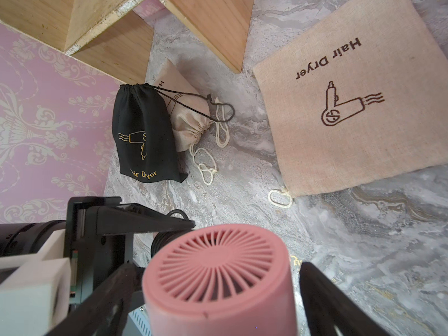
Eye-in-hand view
<question>Which direction, left or right, in the image should the beige pouch near 372,110 be carried to place it onto the black pouch near 143,134?
(A) left (B) right</question>
<answer>A</answer>
<question>Is a rightward sweep from the image centre the one that risks meeting the beige pouch near 372,110?
(A) yes (B) no</question>
<answer>A</answer>
<question>Would the camera flash's light be stronger by the time it reached the beige pouch near 372,110 than at the black pouch near 143,134?
(A) no (B) yes</question>
<answer>B</answer>
<question>Is the claim 'the beige pouch near 372,110 is nearer the camera than the black pouch near 143,134' false?
(A) no (B) yes</question>
<answer>A</answer>
<question>To come at the black pouch near 143,134 from its side facing away from the gripper, should you approach it from its right or left, in the camera's view?
(A) left (B) right</question>
<answer>A</answer>
